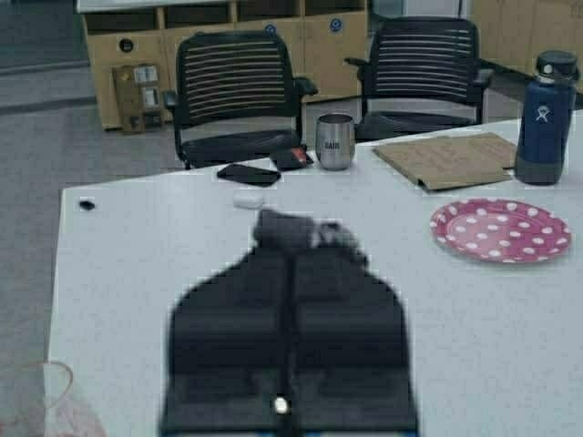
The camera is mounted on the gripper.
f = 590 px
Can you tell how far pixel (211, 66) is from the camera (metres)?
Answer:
1.967
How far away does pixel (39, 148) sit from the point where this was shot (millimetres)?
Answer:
3796
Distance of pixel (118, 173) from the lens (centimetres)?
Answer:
336.4
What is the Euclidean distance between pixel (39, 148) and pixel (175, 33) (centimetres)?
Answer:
115.4
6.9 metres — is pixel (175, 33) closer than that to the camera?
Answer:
yes
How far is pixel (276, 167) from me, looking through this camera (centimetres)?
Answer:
120.1
